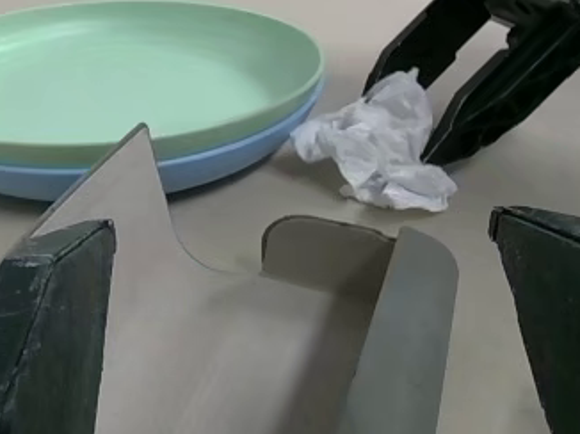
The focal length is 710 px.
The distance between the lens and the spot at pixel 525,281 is 99 mm.
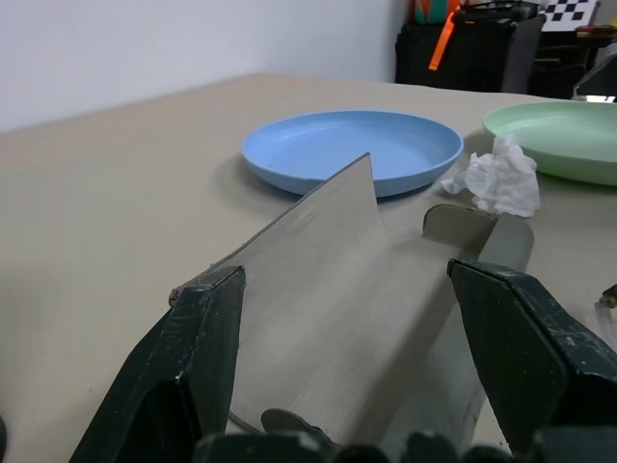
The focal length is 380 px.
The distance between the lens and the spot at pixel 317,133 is 415 mm.
